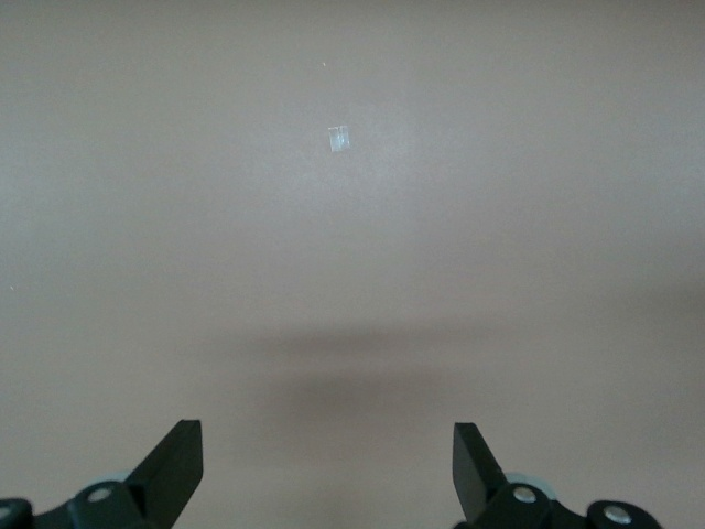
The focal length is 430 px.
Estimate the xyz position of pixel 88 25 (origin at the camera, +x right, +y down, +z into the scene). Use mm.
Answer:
(-328, -299, 520)

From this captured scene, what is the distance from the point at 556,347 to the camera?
55.8 cm

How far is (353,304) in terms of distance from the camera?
55.5cm

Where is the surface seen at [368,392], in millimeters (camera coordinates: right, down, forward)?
(17, 164, 568)

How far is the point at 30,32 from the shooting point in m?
0.521

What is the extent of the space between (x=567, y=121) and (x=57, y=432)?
78.6 cm

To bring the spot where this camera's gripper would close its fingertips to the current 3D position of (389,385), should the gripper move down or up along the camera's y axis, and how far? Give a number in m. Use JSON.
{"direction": "down", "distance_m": 0.091}

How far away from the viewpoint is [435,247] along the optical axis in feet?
1.790

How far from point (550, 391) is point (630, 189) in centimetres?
28.0

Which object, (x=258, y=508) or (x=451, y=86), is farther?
(x=258, y=508)

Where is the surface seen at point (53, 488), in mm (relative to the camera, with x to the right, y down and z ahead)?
(-418, 303, 586)

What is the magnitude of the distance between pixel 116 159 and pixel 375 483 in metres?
0.546

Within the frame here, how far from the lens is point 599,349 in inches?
21.96

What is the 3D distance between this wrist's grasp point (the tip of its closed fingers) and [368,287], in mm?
391

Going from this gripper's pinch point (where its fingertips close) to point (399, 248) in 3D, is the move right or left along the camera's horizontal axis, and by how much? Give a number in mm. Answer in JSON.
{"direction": "right", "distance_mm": 66}

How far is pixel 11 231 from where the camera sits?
54.9 centimetres

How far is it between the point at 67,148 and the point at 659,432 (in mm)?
859

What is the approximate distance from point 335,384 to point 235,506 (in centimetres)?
22.6

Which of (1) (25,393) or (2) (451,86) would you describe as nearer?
(2) (451,86)

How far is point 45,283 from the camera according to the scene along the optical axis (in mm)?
556

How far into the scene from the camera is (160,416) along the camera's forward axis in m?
0.574

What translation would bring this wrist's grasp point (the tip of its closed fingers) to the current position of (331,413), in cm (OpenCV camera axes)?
(-2.3, 13.2, 40.7)

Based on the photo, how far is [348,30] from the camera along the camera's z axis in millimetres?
517

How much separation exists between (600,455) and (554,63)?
51.5 centimetres
